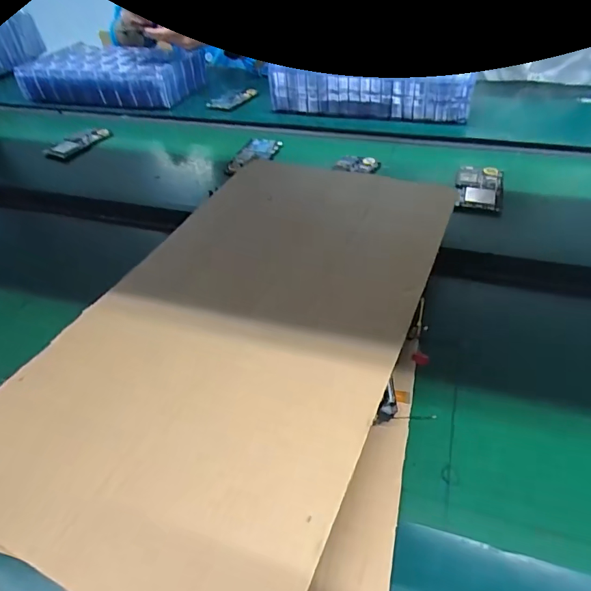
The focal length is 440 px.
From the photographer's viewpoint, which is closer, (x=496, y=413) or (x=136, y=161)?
(x=496, y=413)

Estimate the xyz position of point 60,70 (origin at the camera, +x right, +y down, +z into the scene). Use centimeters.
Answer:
(-45.4, -43.5, 85.3)

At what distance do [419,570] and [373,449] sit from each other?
88 mm

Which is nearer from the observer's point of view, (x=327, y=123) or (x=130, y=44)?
(x=327, y=123)

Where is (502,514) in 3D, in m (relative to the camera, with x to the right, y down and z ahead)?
(0.154, 0.163, 0.321)

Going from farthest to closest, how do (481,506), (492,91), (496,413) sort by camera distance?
1. (492,91)
2. (496,413)
3. (481,506)

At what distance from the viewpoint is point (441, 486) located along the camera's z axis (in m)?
0.336

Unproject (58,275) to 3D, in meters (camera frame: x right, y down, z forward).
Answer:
(-0.497, -0.041, 0.920)

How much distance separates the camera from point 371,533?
30.2 cm

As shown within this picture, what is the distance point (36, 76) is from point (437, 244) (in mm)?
882

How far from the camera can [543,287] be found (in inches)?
20.49

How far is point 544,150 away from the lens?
0.705m

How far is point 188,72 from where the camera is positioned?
911mm

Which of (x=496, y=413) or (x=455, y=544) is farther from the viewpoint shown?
(x=496, y=413)

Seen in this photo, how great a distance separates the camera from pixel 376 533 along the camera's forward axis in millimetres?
303

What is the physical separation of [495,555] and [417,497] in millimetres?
61

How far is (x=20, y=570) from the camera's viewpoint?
0.323 meters

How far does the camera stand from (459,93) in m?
0.769

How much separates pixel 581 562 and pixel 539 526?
3.0cm

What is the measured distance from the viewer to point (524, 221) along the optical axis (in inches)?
23.11

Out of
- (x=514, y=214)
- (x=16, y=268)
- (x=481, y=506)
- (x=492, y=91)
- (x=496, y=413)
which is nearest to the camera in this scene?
(x=481, y=506)

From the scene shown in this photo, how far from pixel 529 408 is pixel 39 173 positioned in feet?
2.672

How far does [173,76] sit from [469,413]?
822mm
